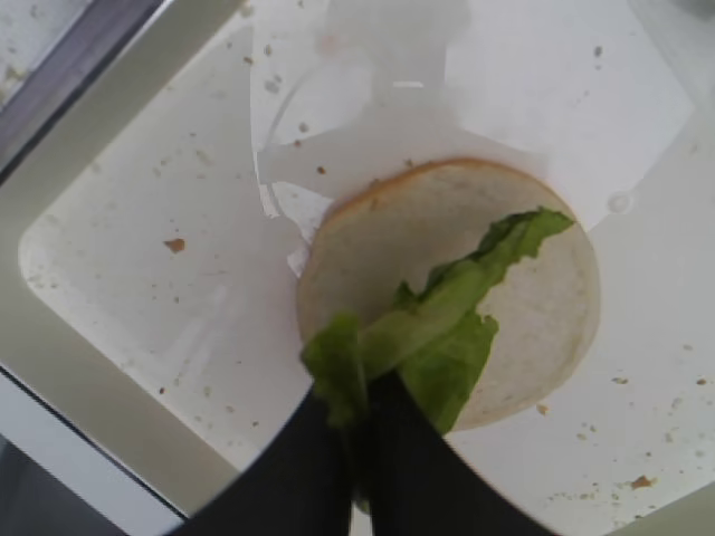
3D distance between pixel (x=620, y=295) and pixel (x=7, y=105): 7.5 in
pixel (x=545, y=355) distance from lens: 6.9 in
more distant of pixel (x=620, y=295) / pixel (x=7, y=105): Pixel (x=620, y=295)
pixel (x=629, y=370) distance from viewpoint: 7.4 in
